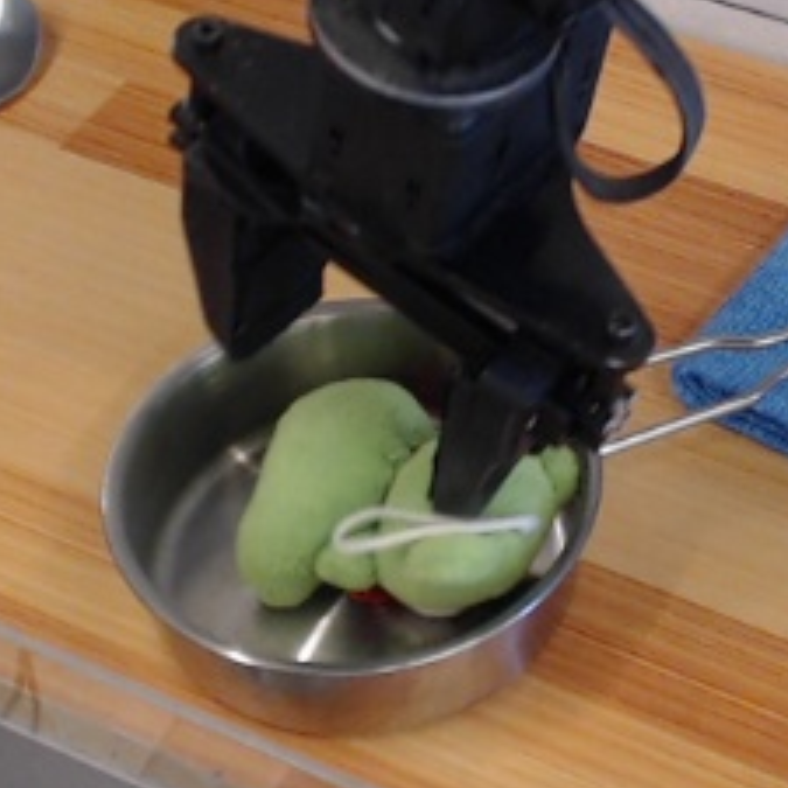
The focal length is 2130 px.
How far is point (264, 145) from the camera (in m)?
0.38
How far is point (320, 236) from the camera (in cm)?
38.6
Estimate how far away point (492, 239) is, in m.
0.36
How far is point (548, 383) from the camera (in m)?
0.36
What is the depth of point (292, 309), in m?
0.42
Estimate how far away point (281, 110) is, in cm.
37.2
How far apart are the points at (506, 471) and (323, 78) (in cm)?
8.0
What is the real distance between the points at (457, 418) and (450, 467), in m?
0.02
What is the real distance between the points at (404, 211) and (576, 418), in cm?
4.8
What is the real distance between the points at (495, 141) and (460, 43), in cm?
3.3
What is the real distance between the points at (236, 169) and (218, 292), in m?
0.03
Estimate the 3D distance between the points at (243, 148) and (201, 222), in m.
0.02
